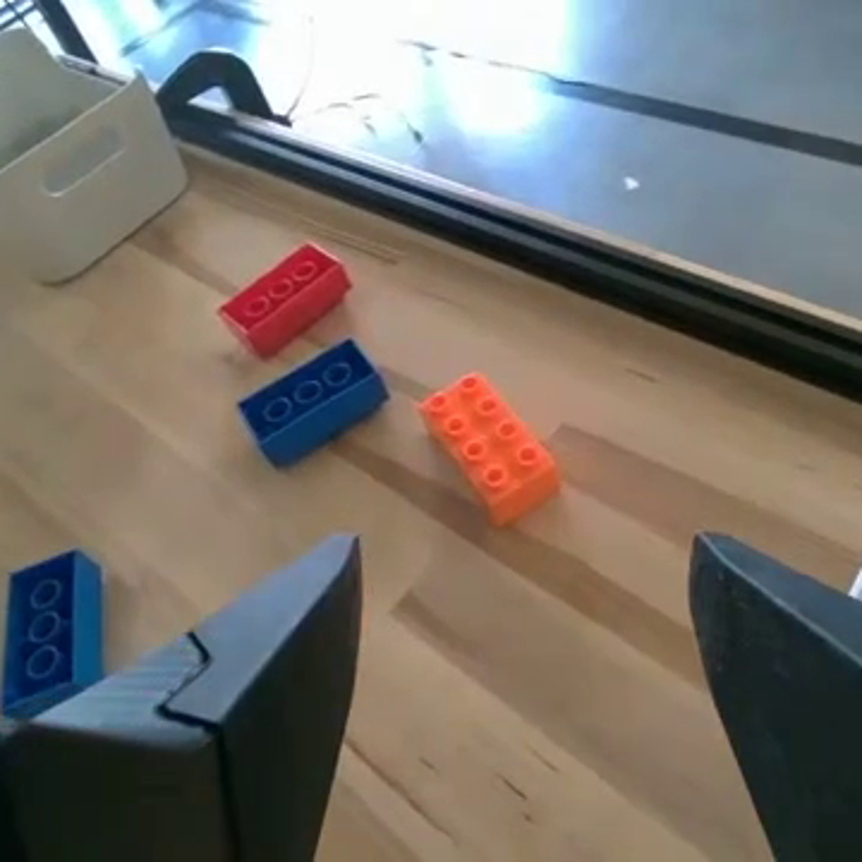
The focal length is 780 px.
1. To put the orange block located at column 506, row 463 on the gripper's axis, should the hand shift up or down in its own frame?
It's down.
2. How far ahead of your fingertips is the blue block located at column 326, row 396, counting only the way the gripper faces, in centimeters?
Still 25.5 centimeters.
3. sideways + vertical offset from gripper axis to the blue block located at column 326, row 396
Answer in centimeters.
It's 7.5 centimeters left and 5.8 centimeters down in the gripper's frame.
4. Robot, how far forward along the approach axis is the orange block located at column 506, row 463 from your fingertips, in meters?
0.198 meters.
